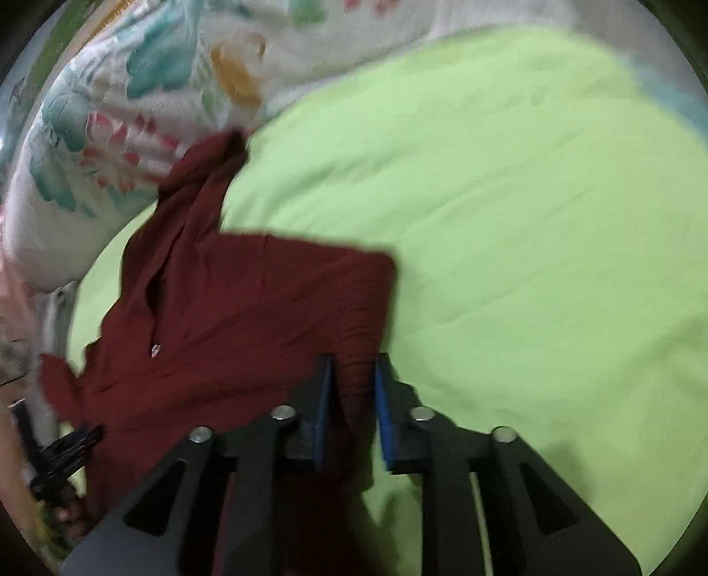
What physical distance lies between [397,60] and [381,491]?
453 millimetres

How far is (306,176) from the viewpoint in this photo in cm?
22.7

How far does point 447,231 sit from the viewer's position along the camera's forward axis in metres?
0.154

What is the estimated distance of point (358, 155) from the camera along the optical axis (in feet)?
0.704

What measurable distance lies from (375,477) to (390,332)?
7.6 cm

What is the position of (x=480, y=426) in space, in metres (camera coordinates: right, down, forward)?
(0.058, 0.060, 0.101)

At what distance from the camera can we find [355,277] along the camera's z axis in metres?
0.150

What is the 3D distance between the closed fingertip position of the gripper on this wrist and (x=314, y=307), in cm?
4.5

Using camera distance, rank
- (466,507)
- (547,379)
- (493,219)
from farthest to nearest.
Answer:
(493,219) > (547,379) > (466,507)

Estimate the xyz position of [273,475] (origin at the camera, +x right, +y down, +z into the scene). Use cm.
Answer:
(-1.8, 4.4, 5.2)

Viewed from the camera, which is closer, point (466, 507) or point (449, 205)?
point (466, 507)

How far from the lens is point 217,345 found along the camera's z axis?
18.7cm

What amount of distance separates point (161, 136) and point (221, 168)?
15.7 centimetres

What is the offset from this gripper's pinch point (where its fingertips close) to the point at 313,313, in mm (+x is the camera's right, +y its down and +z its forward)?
(-22, -24, 26)

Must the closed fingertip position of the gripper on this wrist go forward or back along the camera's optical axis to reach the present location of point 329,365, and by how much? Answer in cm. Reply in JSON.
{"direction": "back", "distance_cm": 2.0}

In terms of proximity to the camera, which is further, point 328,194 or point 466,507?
point 328,194

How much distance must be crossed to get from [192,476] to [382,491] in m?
0.090

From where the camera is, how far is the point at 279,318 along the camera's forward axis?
0.168 m

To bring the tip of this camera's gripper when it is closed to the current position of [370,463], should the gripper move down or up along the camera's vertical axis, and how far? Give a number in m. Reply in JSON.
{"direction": "down", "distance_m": 0.043}

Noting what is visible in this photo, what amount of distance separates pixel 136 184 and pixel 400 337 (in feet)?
1.603

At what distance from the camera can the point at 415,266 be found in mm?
152

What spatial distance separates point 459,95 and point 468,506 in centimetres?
30.7

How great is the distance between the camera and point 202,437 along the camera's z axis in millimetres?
63

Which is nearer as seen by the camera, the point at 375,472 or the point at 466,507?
the point at 466,507

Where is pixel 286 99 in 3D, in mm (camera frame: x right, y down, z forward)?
(-90, -274, 309)

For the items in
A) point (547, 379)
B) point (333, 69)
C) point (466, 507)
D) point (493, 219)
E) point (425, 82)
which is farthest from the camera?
point (333, 69)

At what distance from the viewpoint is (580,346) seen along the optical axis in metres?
0.094
